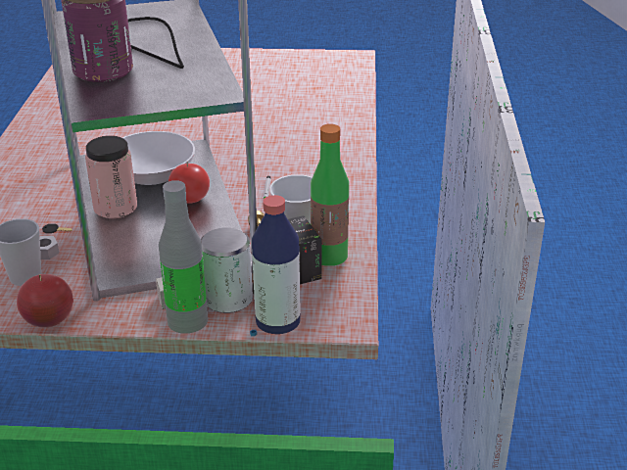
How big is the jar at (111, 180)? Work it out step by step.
Physical size ≈ 13.6 cm
Opposite edges: (105, 137), (116, 217)
Size in the image = √((116 - 105)² + (217 - 137)²) = 81 px
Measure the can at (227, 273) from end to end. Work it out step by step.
Physical size ≈ 12.5 cm
Opposite edges: (224, 228), (231, 312)
Size in the image = √((231 - 224)² + (312 - 228)²) = 84 px
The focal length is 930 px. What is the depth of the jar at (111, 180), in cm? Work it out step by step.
Distance = focal length · physical size / size in the image = 930 · 13.6 / 81 = 156.1 cm
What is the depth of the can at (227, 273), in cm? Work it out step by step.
Distance = focal length · physical size / size in the image = 930 · 12.5 / 84 = 138.4 cm
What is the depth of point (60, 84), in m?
1.213
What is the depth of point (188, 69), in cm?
140.0
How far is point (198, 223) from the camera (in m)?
1.563
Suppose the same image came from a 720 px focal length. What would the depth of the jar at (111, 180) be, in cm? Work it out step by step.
Distance = focal length · physical size / size in the image = 720 · 13.6 / 81 = 120.9 cm
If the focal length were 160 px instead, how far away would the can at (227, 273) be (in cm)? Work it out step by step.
Distance = focal length · physical size / size in the image = 160 · 12.5 / 84 = 23.8 cm
